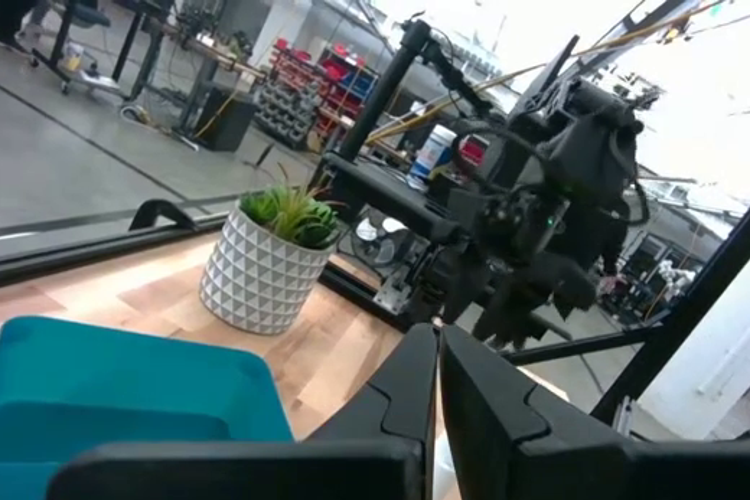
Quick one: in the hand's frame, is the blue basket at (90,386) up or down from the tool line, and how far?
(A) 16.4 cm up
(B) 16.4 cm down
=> B
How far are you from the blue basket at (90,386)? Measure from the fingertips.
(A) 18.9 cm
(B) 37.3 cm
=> B
